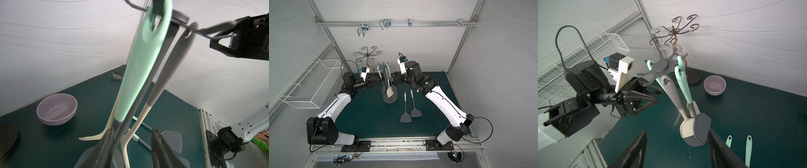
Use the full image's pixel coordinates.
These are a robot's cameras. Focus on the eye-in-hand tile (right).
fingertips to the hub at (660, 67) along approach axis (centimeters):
13.5
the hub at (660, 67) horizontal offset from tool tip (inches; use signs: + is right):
-1.4
